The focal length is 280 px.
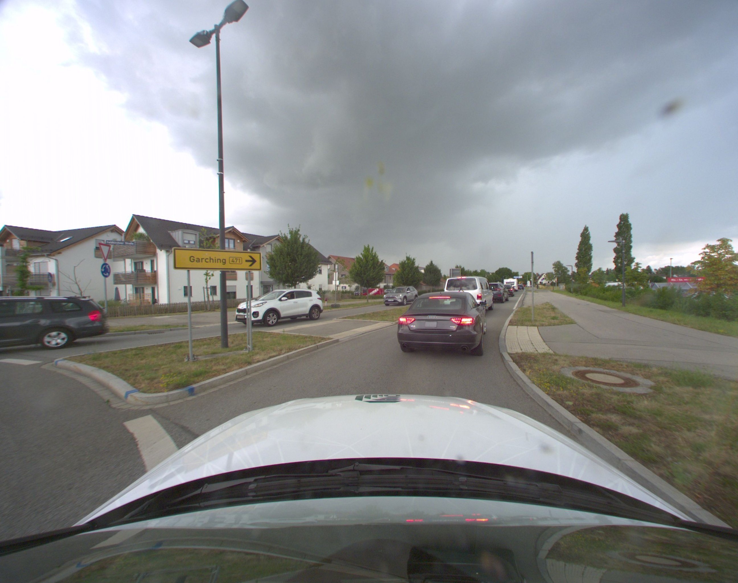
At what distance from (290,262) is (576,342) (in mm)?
20212

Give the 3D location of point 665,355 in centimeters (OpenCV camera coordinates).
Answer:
(559, 124, 531)

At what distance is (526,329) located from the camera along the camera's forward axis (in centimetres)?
900

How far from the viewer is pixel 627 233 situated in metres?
62.7

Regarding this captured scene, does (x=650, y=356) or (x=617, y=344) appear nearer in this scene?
(x=650, y=356)

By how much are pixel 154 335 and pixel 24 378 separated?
18.8ft

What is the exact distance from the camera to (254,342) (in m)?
7.90

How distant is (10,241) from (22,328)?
4094 centimetres

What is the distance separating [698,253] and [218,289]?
4260 centimetres

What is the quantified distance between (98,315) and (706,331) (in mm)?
18273

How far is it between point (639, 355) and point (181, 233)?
116ft

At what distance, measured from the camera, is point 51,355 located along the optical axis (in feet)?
23.9

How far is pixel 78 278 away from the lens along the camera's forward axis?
3108 centimetres

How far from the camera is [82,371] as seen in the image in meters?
5.39

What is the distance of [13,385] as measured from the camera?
188 inches

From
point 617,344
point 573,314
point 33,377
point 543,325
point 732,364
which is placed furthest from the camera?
point 573,314

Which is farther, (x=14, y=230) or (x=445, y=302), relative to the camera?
(x=14, y=230)

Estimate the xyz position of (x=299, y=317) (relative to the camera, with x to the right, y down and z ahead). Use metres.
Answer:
(-3.66, 1.31, 13.47)

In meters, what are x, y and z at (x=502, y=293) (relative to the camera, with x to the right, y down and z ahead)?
(9.85, 0.23, 21.25)

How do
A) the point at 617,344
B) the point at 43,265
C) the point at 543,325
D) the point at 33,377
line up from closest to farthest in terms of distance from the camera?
1. the point at 33,377
2. the point at 617,344
3. the point at 543,325
4. the point at 43,265

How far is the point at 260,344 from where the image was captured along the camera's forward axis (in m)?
7.58

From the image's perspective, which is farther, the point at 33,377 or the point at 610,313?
the point at 610,313

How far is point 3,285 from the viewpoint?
29.2m
